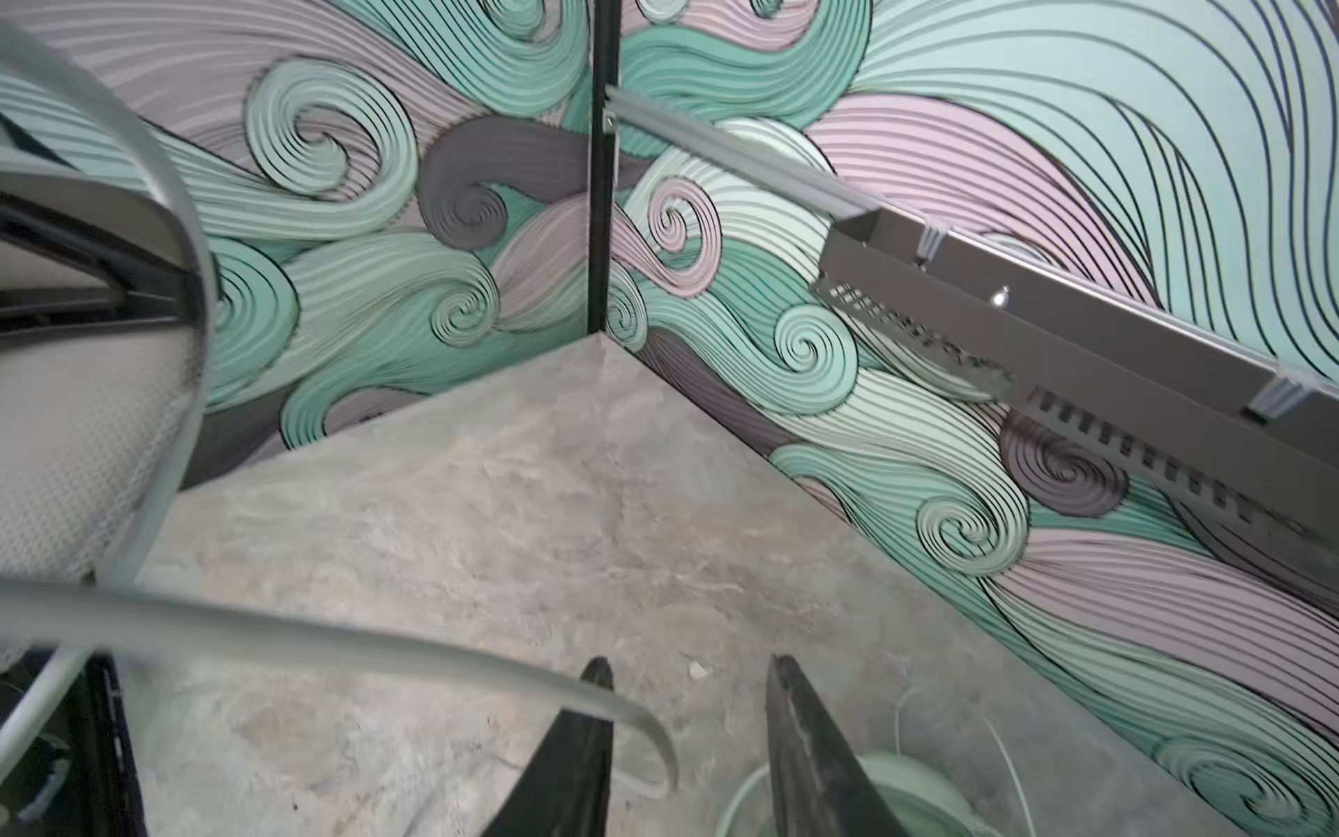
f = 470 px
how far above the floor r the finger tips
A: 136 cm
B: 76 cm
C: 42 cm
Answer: C
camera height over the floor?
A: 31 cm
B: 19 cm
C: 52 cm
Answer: C
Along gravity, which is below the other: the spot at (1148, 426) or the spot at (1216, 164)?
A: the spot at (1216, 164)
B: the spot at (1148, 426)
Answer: B
